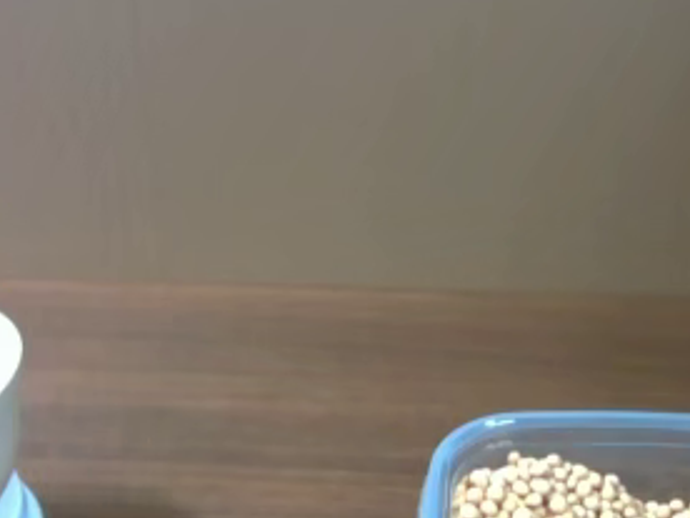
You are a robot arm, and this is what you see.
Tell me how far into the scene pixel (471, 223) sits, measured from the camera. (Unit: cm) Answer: Roughly 61.3 cm from the viewpoint.
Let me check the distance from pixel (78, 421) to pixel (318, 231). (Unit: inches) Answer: I get 9.0 in.
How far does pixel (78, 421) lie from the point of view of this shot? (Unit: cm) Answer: Roughly 48.3 cm from the viewpoint.
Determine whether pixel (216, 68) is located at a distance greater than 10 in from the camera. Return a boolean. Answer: True
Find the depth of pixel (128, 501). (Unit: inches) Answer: 16.3 in, roughly.
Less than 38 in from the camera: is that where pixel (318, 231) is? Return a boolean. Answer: True
